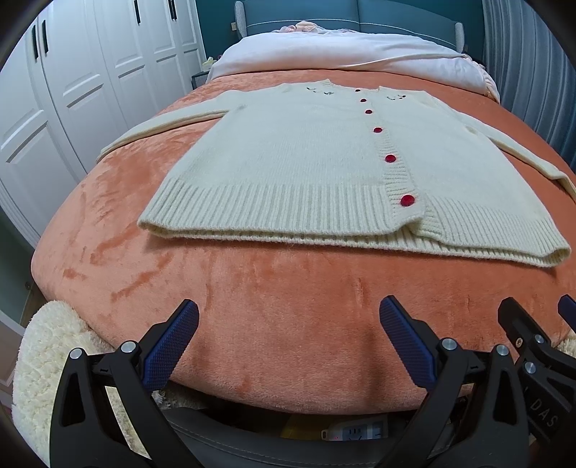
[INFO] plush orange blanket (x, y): [252, 306]
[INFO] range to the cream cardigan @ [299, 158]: 24.4 cm
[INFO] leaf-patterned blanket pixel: not in this picture
